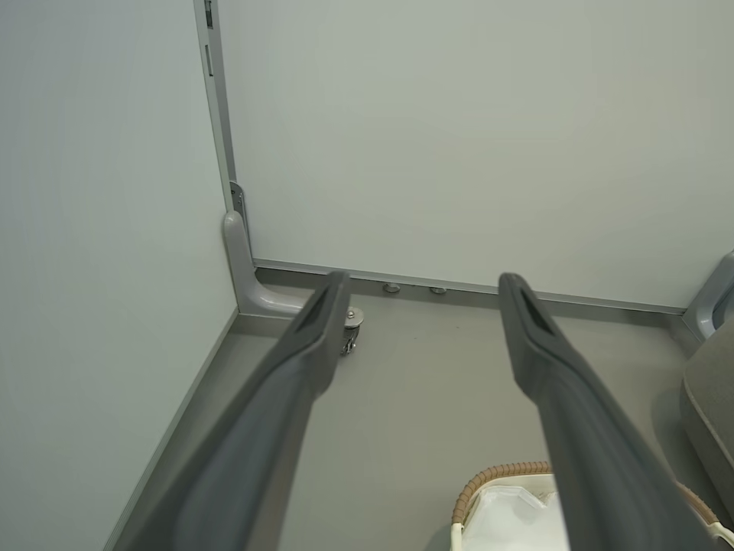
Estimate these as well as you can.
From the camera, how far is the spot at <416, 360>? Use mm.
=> 694 millimeters
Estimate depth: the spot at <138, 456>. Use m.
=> 0.428 meters
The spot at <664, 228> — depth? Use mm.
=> 630 millimeters
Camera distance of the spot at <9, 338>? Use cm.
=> 26.2 centimeters
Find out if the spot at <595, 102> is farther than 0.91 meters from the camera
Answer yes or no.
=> no
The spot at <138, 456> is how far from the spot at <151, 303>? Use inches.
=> 6.6 inches
